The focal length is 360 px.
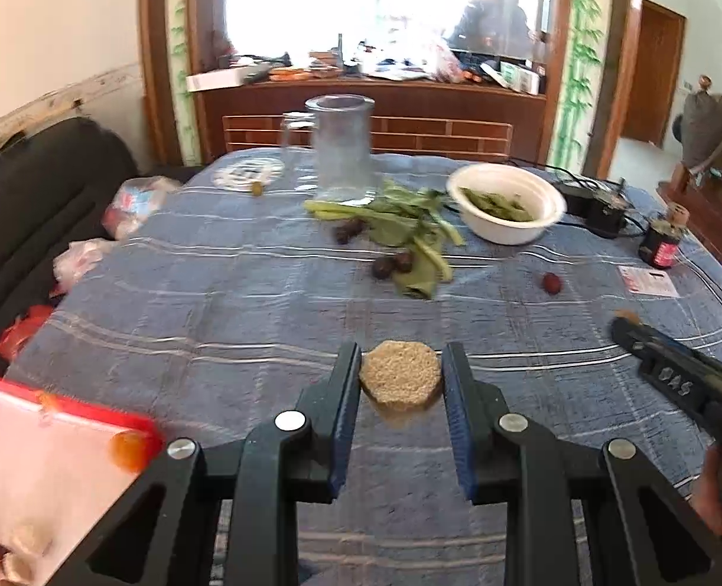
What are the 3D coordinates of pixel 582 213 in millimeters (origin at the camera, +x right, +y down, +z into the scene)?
(331, -115, 463)

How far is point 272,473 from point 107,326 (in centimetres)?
35.5

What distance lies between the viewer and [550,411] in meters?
0.25

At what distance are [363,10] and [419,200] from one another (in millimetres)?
973

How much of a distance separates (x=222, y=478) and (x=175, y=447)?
14 millimetres

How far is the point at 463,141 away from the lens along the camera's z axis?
1.01m

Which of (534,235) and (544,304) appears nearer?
(544,304)

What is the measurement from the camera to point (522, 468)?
63mm

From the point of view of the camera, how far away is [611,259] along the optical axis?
391mm

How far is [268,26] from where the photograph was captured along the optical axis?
1.04 m

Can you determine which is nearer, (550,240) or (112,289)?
(112,289)

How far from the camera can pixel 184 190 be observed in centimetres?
53.1

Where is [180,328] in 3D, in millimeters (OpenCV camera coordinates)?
(-174, 37, 319)

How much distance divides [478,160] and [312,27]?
2.492 ft

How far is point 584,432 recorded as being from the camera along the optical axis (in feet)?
0.74

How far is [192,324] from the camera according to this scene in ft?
1.06

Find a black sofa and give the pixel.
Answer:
(7, 204)

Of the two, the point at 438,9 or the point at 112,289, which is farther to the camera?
the point at 438,9
